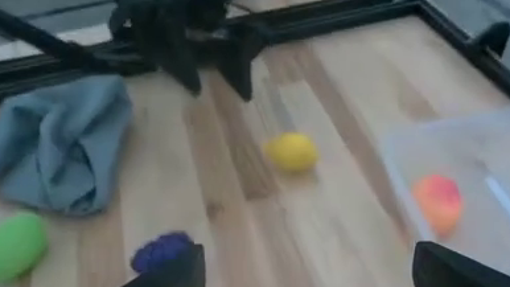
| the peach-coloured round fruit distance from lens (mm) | 398 |
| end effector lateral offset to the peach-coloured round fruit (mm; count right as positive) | 144 |
